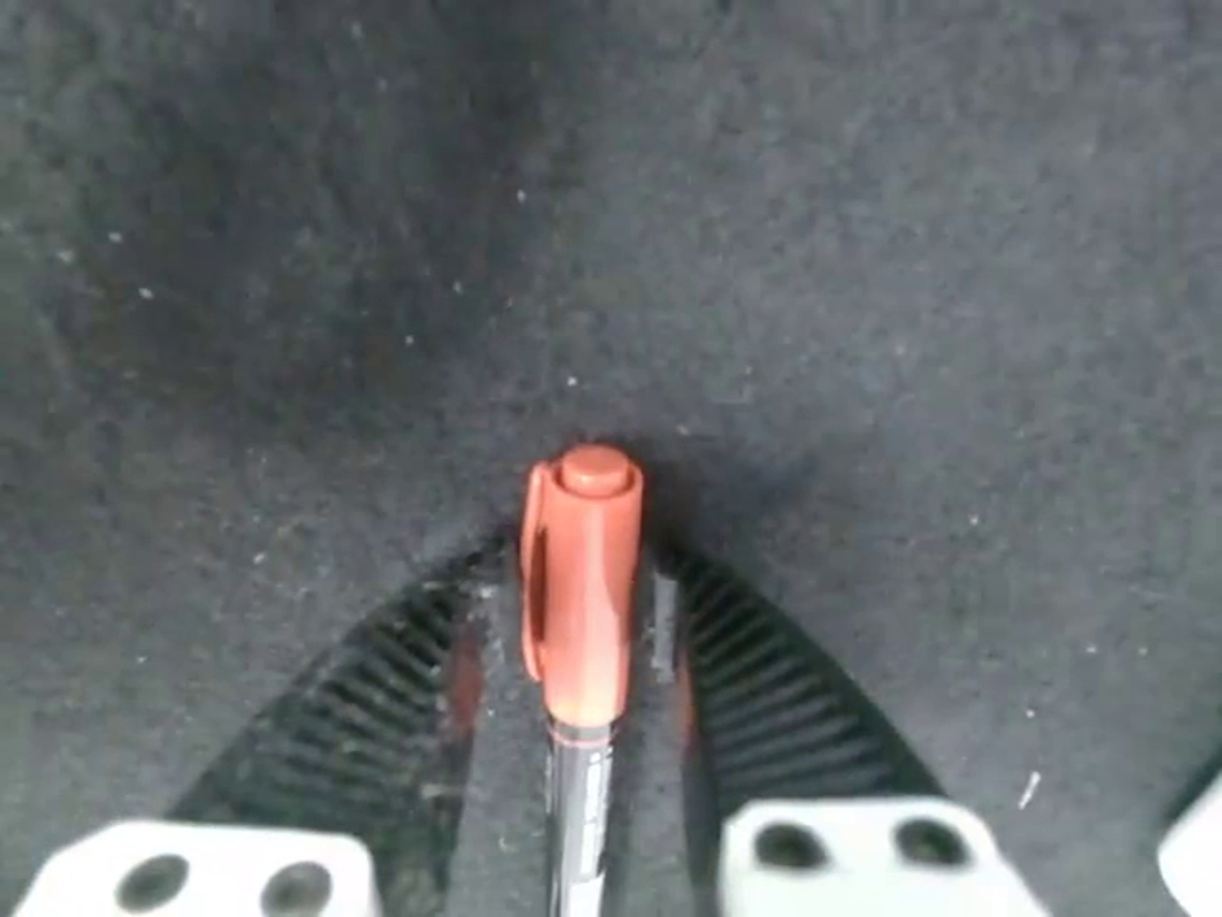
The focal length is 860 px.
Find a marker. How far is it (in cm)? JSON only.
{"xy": [583, 497], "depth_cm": 10.8}
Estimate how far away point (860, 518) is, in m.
0.112
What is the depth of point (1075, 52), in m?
0.082
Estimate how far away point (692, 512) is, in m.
0.114
